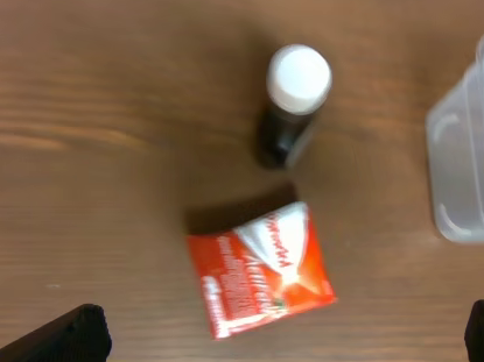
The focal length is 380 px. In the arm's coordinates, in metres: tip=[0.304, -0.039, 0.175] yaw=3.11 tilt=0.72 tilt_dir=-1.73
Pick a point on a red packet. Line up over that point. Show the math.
Red packet: at (260, 268)
Going straight down, the gripper lands at: (249, 301)
Offset right in the picture ≈ 0.006 m
Offset up in the picture ≈ 0.021 m
Picture right, in the arm's axes = (cos(yaw), sin(yaw)) = (cos(3.11), sin(3.11)) = (-1.000, 0.032)
Picture up, in the arm's axes = (-sin(yaw), cos(yaw)) = (-0.032, -1.000)
Move = offset right × picture right + offset up × picture up = 0.006 × (-1.000, 0.032) + 0.021 × (-0.032, -1.000) = (-0.007, -0.021) m
Target = tip + move = (0.304, -0.039) + (-0.007, -0.021) = (0.297, -0.060) m
Distance to move = √((-0.007)² + (-0.021)²) = 0.022 m
Already lined up (within 0.02 m)? 0.022 ≥ 0.02, so no
